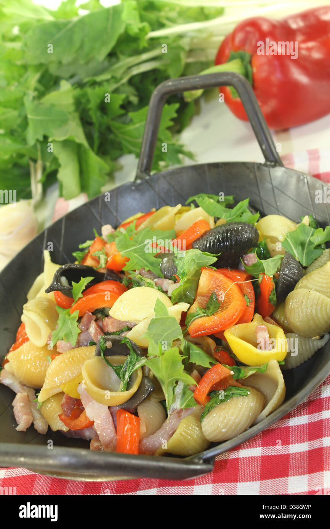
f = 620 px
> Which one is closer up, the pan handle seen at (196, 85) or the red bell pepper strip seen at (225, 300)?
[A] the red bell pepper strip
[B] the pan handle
A
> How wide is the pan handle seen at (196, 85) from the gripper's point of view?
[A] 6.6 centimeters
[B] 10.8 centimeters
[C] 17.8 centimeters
A
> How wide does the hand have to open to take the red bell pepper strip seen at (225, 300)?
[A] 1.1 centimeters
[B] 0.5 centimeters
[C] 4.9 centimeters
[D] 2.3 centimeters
D
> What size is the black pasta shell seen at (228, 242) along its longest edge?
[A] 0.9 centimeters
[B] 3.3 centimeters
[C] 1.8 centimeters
B
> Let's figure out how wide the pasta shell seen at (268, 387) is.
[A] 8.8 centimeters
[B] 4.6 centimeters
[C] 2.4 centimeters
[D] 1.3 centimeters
C
